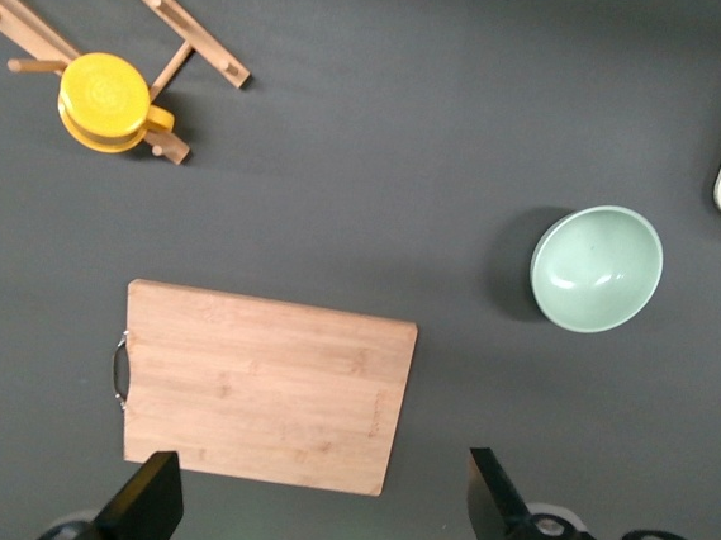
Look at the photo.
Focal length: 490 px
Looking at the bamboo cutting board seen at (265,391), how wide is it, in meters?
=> Approx. 0.324 m
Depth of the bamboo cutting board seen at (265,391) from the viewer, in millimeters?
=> Approx. 589 mm
